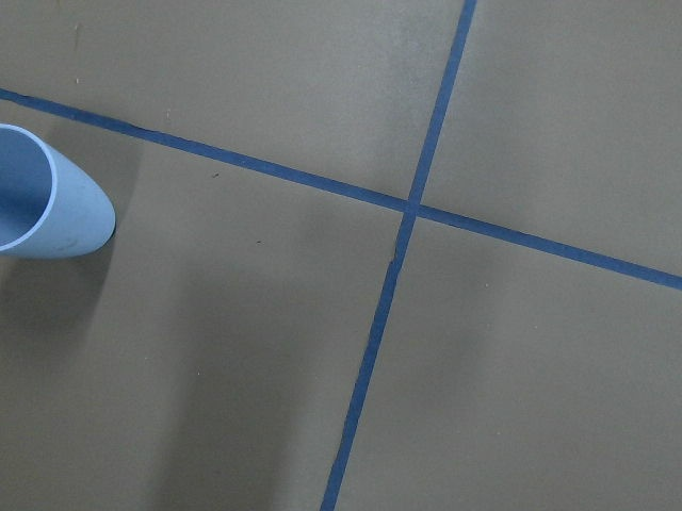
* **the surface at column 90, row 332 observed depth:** 38.6 cm.
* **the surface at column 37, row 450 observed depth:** 37.6 cm.
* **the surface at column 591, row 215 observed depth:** 39.5 cm.
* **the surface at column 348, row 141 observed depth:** 40.3 cm.
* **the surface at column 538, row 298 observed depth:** 38.8 cm.
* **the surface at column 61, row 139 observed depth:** 40.4 cm.
